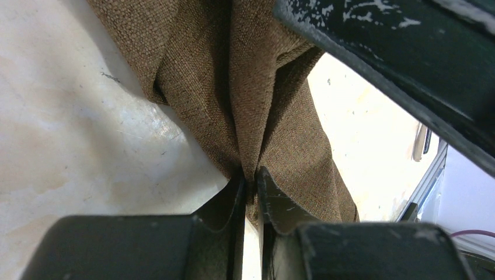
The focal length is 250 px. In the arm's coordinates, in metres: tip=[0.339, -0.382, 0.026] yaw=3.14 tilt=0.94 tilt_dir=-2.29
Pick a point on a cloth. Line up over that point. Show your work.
Cloth: at (220, 62)
Spot straight below the gripper: (251, 172)
Error right in the image ≈ -0.020 m
Error up in the image ≈ 0.061 m
Image right, in the arm's axes = (cos(yaw), sin(yaw)) = (cos(3.14), sin(3.14)) = (-1.000, 0.002)
Image up, in the arm's axes = (-sin(yaw), cos(yaw)) = (-0.002, -1.000)
Move = error right · image right + error up · image up = -0.020 · (-1.000, 0.002) + 0.061 · (-0.002, -1.000) = (0.020, -0.061) m
New position = tip + move = (0.339, -0.382) + (0.020, -0.061) = (0.359, -0.443) m
Length of the move = √(0.020² + (-0.061)²) = 0.064 m
Lined up before the move (within 0.02 m)? 0.064 ≥ 0.02, so no
